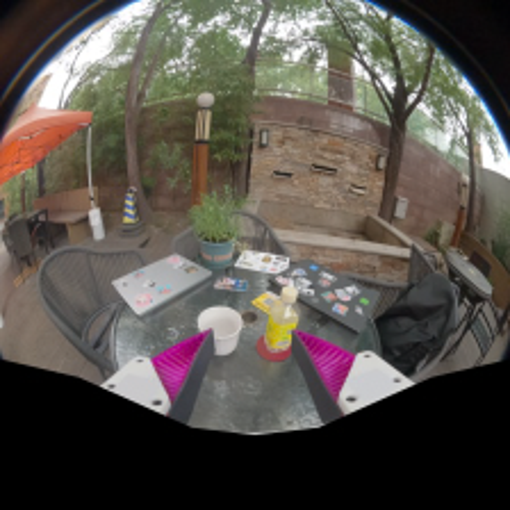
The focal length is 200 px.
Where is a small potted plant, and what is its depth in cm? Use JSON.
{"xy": [215, 224], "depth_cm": 69.8}
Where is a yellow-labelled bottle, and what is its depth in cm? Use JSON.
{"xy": [283, 315], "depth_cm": 37.2}
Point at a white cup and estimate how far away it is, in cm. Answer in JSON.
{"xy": [226, 322], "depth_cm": 43.8}
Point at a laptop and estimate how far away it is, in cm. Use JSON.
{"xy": [149, 288], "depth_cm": 57.5}
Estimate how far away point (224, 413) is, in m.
0.285
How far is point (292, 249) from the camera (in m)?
1.948
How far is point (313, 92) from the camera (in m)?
2.730
